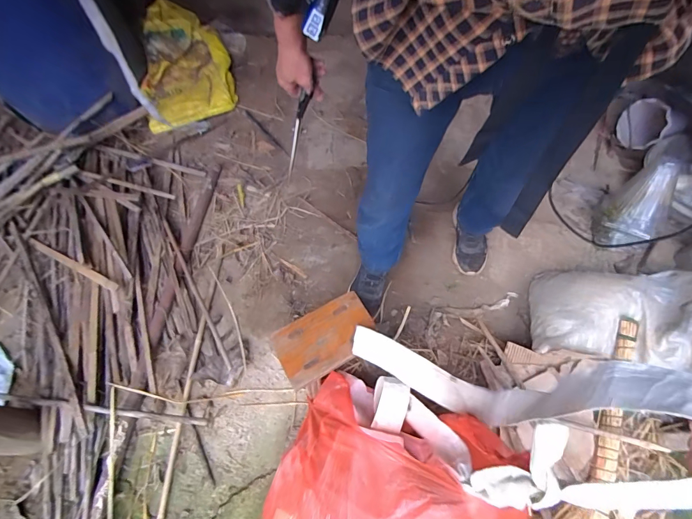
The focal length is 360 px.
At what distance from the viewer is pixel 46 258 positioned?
108.7 cm

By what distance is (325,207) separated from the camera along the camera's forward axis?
1.244 metres

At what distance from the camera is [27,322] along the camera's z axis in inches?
41.49

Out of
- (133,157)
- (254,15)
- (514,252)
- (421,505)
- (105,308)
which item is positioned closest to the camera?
(421,505)

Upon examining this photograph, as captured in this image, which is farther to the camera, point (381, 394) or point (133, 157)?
point (133, 157)

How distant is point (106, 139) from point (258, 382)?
40.19 inches

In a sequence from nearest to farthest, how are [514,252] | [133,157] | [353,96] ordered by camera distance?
[514,252], [133,157], [353,96]

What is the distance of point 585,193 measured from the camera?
1.247m

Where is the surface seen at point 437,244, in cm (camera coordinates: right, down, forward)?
(30.0, -5.1, 117.9)

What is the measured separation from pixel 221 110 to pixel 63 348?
37.52 inches

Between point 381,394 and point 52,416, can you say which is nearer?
point 381,394

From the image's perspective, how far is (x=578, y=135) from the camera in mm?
422

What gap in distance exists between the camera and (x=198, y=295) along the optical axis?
105.5cm

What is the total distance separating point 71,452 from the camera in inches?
34.04

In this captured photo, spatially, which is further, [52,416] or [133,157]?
[133,157]

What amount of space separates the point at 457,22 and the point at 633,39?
176 mm

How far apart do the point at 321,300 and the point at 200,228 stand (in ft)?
1.502

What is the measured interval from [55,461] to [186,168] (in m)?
0.912

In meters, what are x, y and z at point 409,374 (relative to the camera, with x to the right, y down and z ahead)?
(0.133, 0.239, 0.760)

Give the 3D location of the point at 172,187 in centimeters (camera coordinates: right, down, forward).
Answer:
(-59.4, -24.8, 123.7)

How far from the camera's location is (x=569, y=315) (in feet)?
2.903

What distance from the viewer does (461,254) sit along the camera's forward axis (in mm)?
1112

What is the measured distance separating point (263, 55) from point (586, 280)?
1485 millimetres
